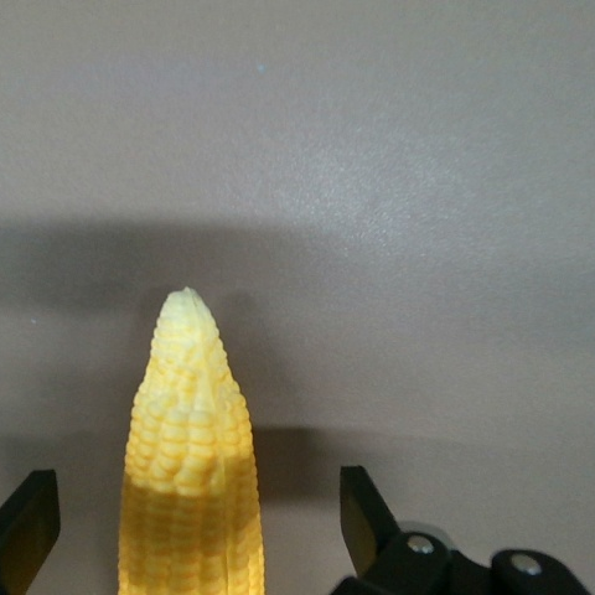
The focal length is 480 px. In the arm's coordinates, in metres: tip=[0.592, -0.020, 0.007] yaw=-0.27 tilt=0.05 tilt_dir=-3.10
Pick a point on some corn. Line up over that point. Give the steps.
Corn: pixel (192, 433)
Spot straight below the gripper: (200, 474)
Error right in the picture ≈ 0.001 m
Error up in the picture ≈ 0.025 m
Picture right, in the arm's axes = (cos(yaw), sin(yaw)) = (cos(-0.27), sin(-0.27)) = (0.964, -0.267)
Picture up, in the arm's axes = (-sin(yaw), cos(yaw)) = (0.267, 0.964)
Move = error right · picture right + error up · picture up = 0.001 · (0.964, -0.267) + 0.025 · (0.267, 0.964) = (0.008, 0.024) m
Goal = tip + move = (0.592, -0.020) + (0.008, 0.024) = (0.600, 0.004) m
Length of the move = √(0.008² + 0.024²) = 0.025 m
Lined up already (within 0.02 m)? 0.025 ≥ 0.02, so no
